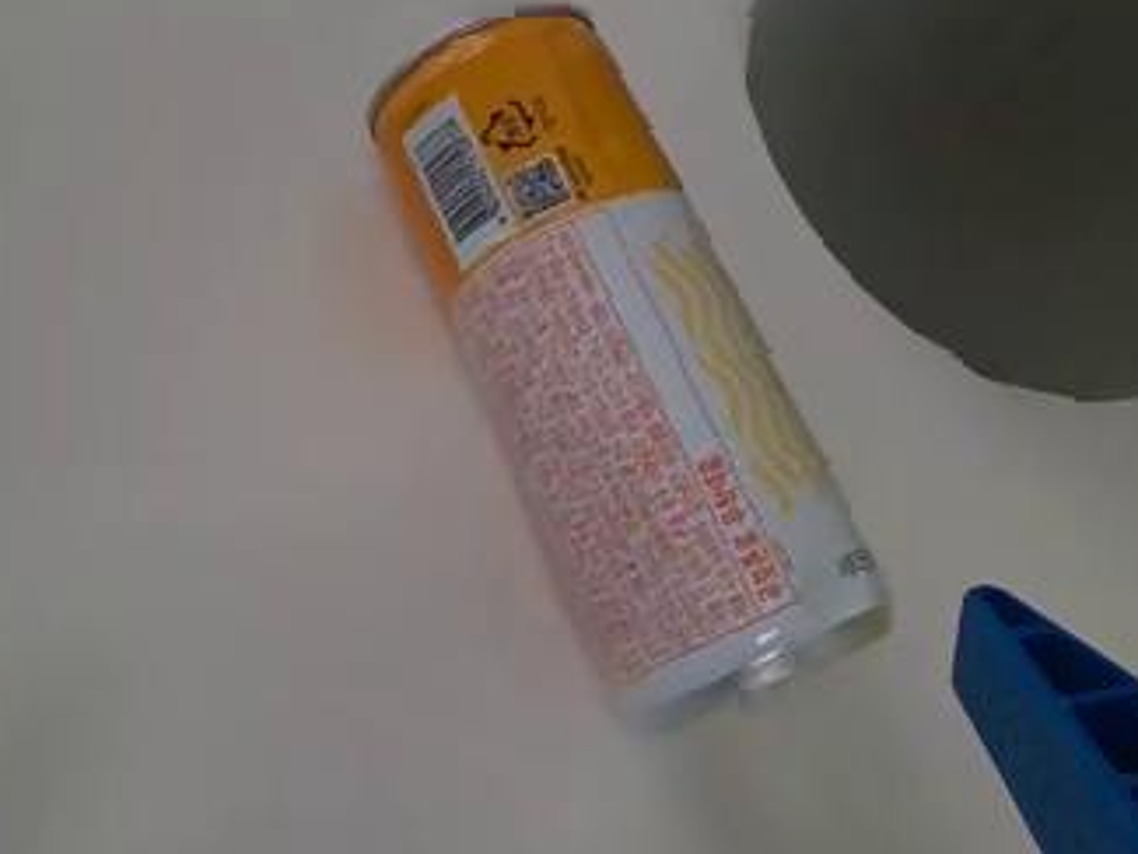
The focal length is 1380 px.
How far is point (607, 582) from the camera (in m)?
0.238
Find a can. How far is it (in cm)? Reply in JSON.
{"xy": [625, 362], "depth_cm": 24.0}
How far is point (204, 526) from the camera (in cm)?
25.5
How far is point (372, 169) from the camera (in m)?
0.305
